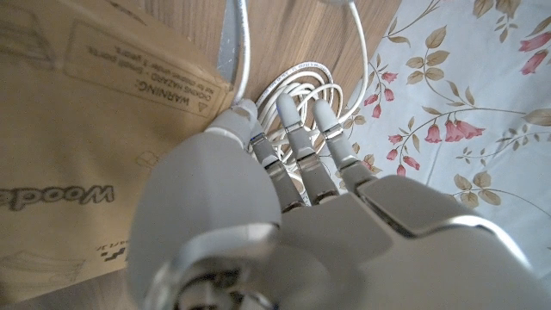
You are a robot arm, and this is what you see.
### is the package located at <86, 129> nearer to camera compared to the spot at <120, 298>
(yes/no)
Yes.

